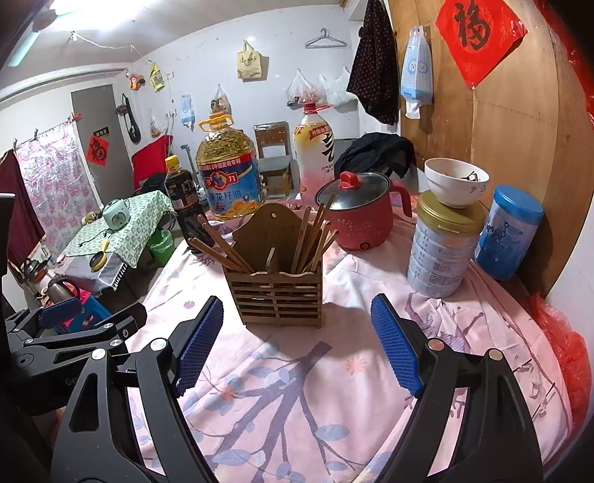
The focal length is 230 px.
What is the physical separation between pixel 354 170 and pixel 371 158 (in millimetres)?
102

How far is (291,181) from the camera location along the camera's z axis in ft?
7.85

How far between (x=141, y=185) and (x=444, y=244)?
2899 millimetres

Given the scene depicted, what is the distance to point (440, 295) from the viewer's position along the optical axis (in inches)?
14.35

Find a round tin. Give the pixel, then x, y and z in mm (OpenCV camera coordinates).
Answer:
(442,253), at (238, 25, 321)

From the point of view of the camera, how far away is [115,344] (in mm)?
77

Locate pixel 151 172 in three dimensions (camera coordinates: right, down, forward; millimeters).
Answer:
(-1757, -778, 2258)

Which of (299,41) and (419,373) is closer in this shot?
(419,373)

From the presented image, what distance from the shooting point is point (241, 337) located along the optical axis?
1.199 feet

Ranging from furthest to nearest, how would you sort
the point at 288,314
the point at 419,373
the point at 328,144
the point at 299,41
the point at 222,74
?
1. the point at 222,74
2. the point at 299,41
3. the point at 328,144
4. the point at 288,314
5. the point at 419,373

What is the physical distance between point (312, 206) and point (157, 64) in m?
2.91

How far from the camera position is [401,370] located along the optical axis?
8.2 centimetres

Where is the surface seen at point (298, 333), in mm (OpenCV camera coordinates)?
(2, 161, 362)

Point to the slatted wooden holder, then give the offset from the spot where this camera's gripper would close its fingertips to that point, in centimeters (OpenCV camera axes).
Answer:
(278, 286), offset (-2.8, 3.5, 19.9)

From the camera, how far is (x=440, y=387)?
5.6 cm

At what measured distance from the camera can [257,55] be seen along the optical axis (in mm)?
1728

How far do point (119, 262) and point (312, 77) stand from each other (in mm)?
2434

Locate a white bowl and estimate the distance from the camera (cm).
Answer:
(456, 182), 26.2 cm

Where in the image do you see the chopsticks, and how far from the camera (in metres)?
[312, 238], 0.339 metres

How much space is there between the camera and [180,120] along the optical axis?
7.379 ft

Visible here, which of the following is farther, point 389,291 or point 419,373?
point 389,291
